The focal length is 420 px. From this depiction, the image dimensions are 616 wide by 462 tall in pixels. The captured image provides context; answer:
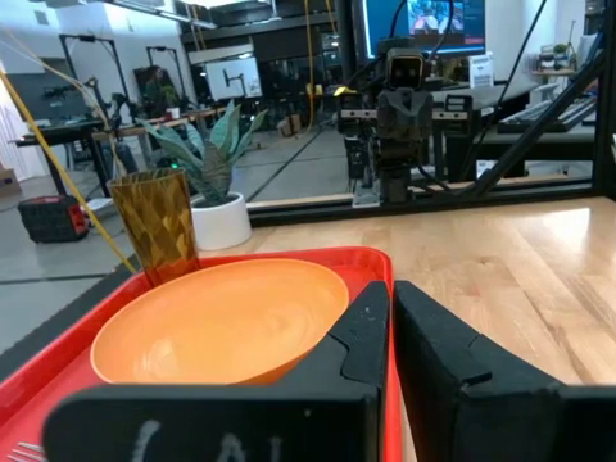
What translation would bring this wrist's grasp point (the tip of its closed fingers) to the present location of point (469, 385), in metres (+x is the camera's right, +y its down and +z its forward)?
(0.001, 0.002, -0.052)

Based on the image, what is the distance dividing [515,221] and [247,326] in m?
0.439

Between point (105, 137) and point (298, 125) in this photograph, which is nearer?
point (105, 137)

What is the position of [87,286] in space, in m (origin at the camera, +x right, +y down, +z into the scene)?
(-1.427, 0.366, 2.858)

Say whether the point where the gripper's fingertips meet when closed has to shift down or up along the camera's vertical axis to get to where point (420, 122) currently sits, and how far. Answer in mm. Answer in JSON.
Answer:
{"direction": "up", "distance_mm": 161}

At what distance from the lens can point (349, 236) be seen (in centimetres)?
66.8

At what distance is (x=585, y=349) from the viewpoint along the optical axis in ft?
1.082

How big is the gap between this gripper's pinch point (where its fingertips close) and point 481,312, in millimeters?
344

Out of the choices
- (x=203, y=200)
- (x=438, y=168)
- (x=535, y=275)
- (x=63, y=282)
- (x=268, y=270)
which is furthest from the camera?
(x=63, y=282)

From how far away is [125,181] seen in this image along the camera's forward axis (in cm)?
51.7

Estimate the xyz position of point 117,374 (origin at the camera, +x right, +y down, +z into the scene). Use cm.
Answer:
(-16.6, 12.6, 38.1)

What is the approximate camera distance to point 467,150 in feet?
3.202

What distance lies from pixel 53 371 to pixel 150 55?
5731 millimetres

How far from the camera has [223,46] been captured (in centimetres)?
553.8

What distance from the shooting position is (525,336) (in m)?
0.361

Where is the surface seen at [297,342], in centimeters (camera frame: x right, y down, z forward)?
(-1.0, 10.9, 41.1)

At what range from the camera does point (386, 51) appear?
597 millimetres

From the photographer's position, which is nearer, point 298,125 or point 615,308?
point 615,308

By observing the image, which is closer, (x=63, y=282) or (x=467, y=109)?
(x=467, y=109)

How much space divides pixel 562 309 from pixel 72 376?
1.620ft

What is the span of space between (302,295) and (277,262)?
6.9cm

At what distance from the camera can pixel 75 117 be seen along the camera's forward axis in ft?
15.373

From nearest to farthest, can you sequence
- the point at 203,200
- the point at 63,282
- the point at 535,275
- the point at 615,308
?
the point at 615,308 < the point at 535,275 < the point at 203,200 < the point at 63,282

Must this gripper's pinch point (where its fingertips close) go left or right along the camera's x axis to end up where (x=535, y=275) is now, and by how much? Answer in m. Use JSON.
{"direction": "right", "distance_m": 0.243}

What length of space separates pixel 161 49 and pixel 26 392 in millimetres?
5691

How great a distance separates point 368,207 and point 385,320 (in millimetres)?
674

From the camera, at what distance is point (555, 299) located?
406 mm
